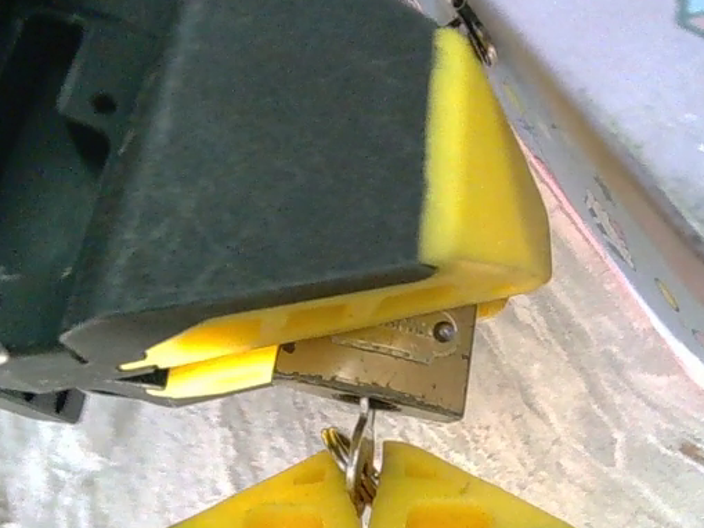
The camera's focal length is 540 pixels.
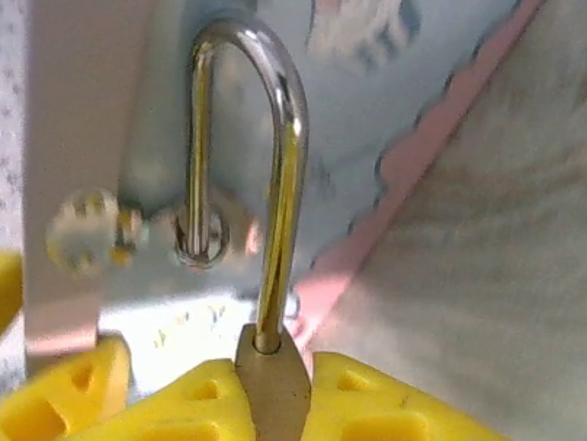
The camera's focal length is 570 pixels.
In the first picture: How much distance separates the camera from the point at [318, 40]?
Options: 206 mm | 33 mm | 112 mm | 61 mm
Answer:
61 mm
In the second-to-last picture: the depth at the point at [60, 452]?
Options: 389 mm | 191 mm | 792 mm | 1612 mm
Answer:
191 mm
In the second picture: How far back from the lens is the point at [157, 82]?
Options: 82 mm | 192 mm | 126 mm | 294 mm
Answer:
82 mm
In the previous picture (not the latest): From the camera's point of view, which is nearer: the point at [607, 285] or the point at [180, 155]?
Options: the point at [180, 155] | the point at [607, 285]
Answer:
the point at [180, 155]
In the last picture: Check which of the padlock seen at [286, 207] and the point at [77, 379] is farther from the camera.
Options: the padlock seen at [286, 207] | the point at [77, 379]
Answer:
the point at [77, 379]
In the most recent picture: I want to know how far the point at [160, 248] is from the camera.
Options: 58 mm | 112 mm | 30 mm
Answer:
112 mm
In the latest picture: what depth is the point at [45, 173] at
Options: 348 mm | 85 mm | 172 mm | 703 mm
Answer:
85 mm
